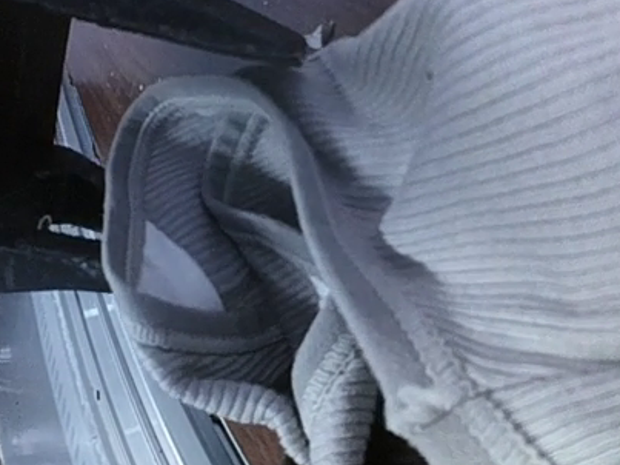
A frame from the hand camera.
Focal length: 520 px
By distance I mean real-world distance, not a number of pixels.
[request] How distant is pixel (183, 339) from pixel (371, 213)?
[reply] Around 4.0 cm.
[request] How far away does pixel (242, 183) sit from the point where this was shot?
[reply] Roughly 10.3 cm.
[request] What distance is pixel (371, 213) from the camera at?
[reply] Close to 8.0 cm.
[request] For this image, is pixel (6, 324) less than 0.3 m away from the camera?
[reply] nope
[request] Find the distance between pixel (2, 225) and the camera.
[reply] Approximately 9.5 cm.
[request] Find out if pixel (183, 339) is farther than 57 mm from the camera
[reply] yep
